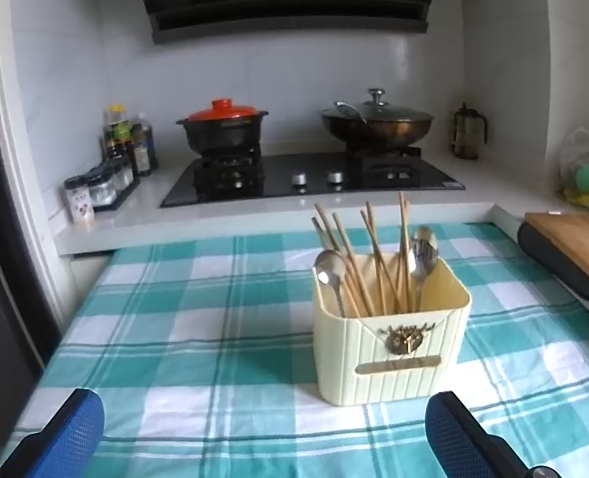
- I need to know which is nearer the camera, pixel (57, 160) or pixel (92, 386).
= pixel (92, 386)
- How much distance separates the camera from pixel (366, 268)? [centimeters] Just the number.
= 46.7
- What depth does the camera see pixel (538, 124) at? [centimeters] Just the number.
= 88.8
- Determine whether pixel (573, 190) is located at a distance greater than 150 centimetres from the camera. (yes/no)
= no
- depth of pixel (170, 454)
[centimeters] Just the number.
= 34.2
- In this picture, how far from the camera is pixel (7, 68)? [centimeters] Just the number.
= 56.5
